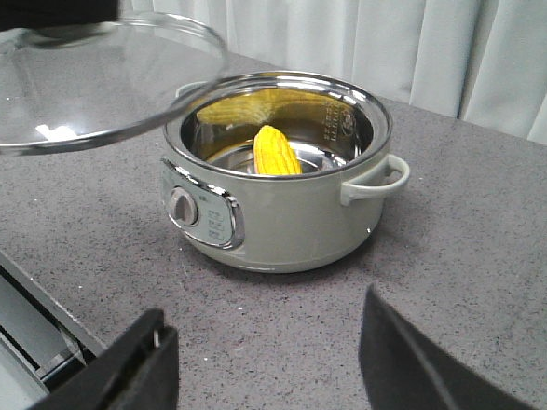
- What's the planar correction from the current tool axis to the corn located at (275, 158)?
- right: 1.4 cm, then down: 4.8 cm
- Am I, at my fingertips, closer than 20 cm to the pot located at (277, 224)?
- no
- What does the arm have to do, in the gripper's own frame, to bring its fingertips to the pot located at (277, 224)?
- right: 1.3 cm, then down: 8.5 cm, then forward: 28.9 cm
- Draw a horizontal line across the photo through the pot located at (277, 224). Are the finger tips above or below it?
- below
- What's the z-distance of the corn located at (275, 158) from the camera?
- 49.5 cm
